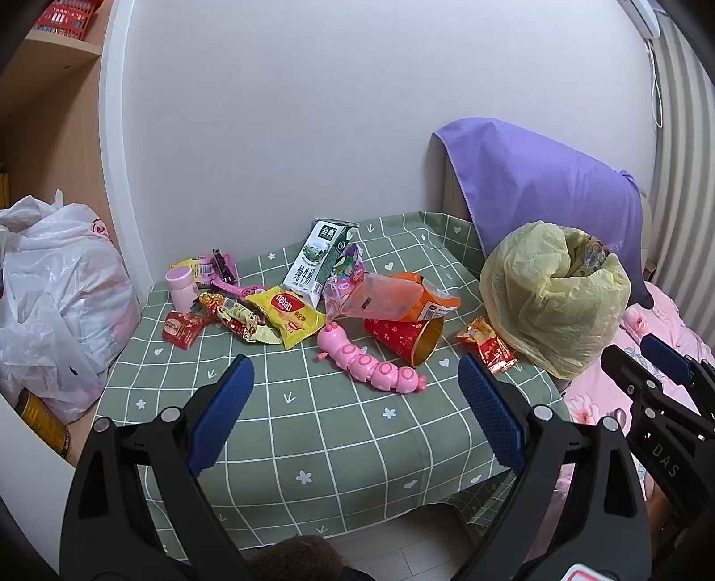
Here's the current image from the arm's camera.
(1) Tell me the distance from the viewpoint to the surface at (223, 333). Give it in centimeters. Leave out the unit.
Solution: 36.0
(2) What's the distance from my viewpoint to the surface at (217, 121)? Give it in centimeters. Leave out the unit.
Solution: 35.1
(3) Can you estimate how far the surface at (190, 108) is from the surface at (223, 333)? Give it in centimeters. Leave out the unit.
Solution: 37.3
